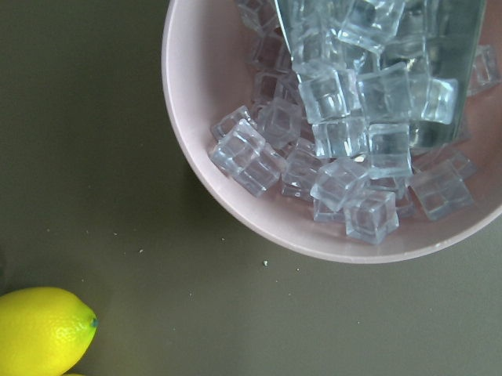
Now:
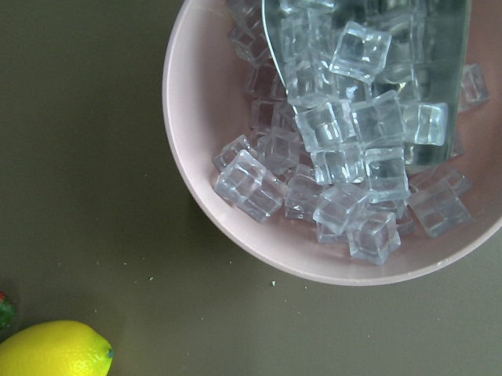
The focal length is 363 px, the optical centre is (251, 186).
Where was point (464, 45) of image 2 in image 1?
[480, 18]
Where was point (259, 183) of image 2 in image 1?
[257, 154]
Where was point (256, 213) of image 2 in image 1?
[252, 186]
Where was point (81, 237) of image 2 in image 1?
[71, 204]
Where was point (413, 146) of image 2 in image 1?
[419, 127]
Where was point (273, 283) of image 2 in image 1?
[265, 262]
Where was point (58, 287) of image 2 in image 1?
[46, 253]
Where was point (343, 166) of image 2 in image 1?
[346, 140]
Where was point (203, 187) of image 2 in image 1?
[199, 153]
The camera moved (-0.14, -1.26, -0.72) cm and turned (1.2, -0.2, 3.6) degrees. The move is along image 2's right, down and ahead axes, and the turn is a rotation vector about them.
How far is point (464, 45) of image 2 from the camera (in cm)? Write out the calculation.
Same point in image 1: (480, 18)
Lens distortion: small
With the camera's turn undone = (480, 18) rotated by (-1.2, 0.2, -3.6) degrees = (469, 13)
Parallax in y = 13 - 45 = -32 px
Pixels from centre = 13 - 186 = -173 px
Depth = (focal length * move down - pixels from centre * move ahead) / parallax = (363 * (-1.26) - (-173) * (-0.72)) / (-32) = (-457.38 - 124.56) / (-32) = -581.94 / (-32) = 18.2 cm
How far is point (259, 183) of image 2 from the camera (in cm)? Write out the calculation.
Same point in image 1: (257, 154)
Lens distortion: small
With the camera's turn undone = (257, 154) rotated by (-1.2, 0.2, -3.6) degrees = (256, 161)
Parallax in y = 161 - 183 = -22 px
Pixels from centre = 161 - 186 = -25 px
Depth = (focal length * move down - pixels from centre * move ahead) / parallax = (363 * (-1.26) - (-25) * (-0.72)) / (-22) = (-457.38 - 18) / (-22) = -475.38 / (-22) = 21.6 cm
